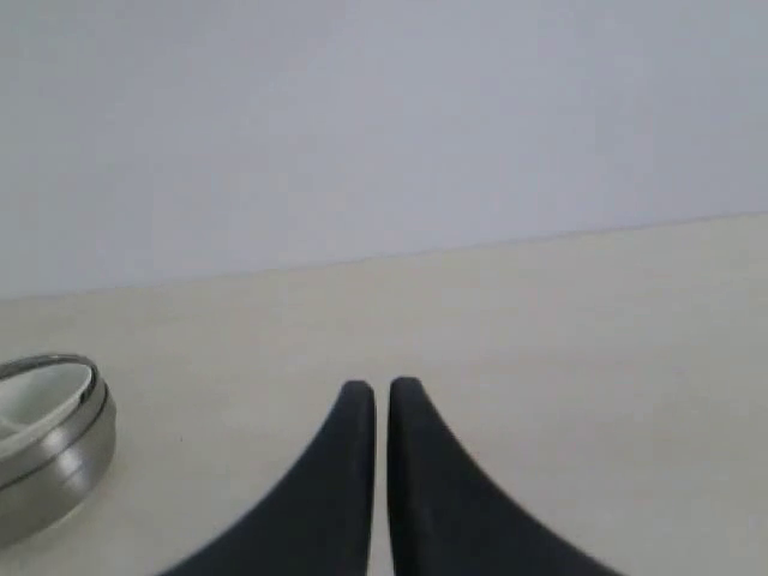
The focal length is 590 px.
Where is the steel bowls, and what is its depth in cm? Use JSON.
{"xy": [66, 461], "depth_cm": 37.9}
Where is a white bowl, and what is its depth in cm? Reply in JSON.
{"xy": [36, 390], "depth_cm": 44.2}
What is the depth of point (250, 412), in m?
0.480
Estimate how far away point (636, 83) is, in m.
0.607
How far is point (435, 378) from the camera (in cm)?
47.9
